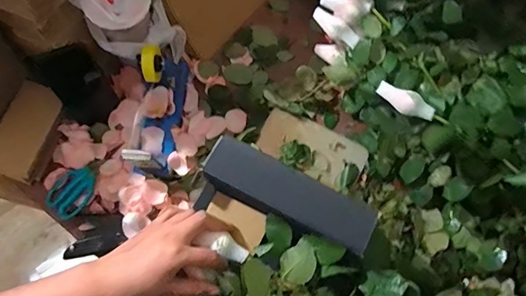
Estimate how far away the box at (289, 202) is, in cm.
49.5
